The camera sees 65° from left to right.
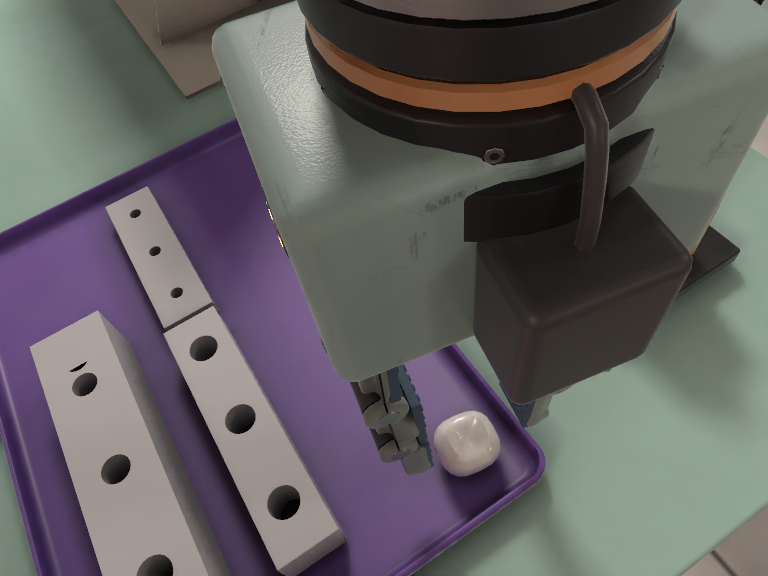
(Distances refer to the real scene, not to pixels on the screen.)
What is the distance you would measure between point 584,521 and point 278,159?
264mm

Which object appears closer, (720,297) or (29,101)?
(720,297)

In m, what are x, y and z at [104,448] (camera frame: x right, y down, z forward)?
(-0.137, 0.079, 0.293)

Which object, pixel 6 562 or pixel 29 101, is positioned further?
pixel 29 101

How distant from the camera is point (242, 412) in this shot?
320 mm

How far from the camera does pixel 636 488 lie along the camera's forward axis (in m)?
0.298

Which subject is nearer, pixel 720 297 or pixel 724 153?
pixel 724 153

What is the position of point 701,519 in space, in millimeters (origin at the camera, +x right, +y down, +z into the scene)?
(152, 111, 287)

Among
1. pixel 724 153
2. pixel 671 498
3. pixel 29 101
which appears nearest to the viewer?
pixel 724 153

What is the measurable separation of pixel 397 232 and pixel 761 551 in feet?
3.993

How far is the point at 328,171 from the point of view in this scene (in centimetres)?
9.3

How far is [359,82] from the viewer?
0.092 metres

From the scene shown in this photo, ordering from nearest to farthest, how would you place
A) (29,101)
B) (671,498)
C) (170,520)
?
(170,520) → (671,498) → (29,101)

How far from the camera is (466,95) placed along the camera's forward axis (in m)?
0.085

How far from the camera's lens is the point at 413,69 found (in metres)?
0.083

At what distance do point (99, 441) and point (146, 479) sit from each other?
0.113 ft

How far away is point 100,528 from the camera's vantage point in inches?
10.72

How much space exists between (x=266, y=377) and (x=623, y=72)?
0.961 ft

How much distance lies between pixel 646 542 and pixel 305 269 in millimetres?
262

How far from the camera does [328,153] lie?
95 mm

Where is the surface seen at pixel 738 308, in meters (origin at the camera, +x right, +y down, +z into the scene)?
(0.204, 0.012, 0.345)

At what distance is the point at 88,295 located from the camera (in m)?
0.396

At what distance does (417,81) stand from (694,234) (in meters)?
0.087
